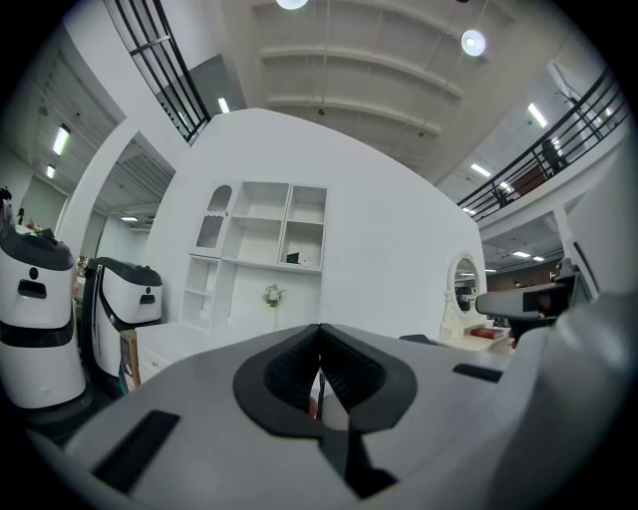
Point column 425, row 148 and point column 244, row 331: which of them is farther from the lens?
point column 425, row 148
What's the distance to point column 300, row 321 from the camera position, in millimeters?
1066
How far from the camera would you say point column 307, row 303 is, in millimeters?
1100
